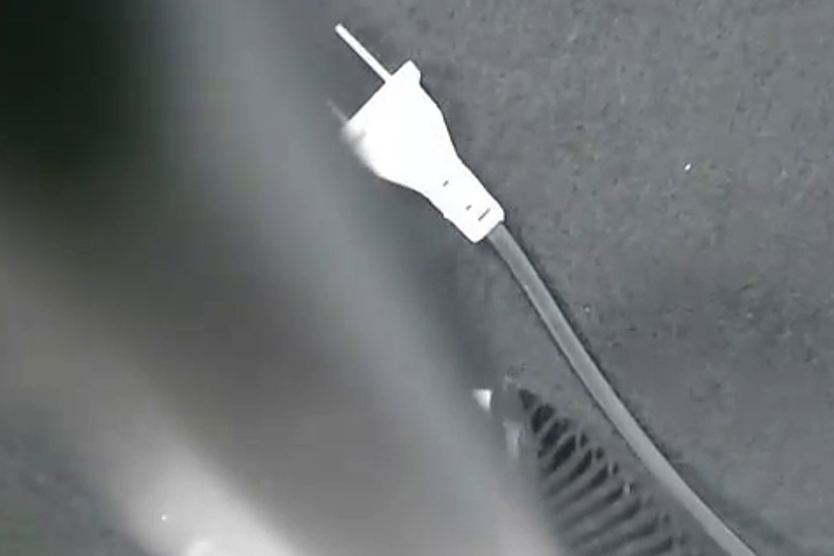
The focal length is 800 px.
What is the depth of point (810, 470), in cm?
19.2
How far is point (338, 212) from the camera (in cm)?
16.3
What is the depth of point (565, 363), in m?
0.186
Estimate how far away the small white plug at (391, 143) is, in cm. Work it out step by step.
True size ≈ 2.0 cm
Edges: (363, 160), (440, 114)
Apparent size = √((440 - 363)² + (160 - 114)²) = 90 px
Distance from the camera = focal length · true size / apparent size = 800 · 2.0 / 90 = 17.8 cm
